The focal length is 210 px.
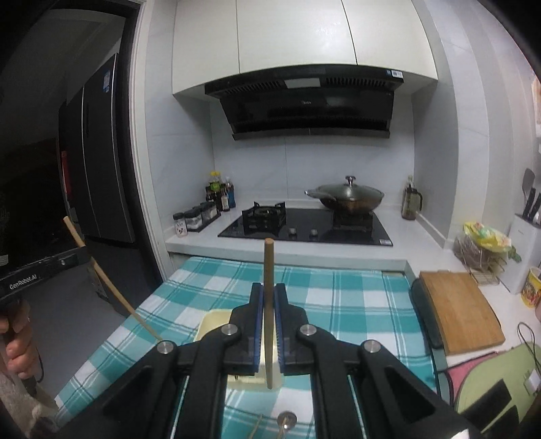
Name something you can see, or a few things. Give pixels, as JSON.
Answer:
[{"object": "cream holder", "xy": [211, 324]}]

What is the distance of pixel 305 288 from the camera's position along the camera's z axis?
24.96 inches

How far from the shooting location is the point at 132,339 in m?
0.439

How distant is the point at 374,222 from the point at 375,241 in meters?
0.225

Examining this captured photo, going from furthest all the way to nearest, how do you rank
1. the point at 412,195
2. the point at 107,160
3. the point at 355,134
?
the point at 355,134, the point at 412,195, the point at 107,160

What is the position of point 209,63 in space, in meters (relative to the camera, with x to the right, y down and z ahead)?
(-0.270, -0.796, 0.697)

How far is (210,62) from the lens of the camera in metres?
0.696

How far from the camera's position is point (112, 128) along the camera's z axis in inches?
26.72

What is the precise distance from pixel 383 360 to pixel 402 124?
1289mm

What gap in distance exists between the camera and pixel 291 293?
2.040 feet

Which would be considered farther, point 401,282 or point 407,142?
point 407,142

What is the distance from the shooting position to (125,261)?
1.001 metres

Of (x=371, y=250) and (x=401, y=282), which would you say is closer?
(x=401, y=282)

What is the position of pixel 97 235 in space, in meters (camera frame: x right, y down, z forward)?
(-1.136, 0.010, 1.052)

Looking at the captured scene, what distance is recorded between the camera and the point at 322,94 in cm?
80.1

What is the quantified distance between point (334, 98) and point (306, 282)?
0.840 meters

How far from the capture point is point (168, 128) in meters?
0.837

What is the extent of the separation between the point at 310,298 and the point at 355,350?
552 millimetres
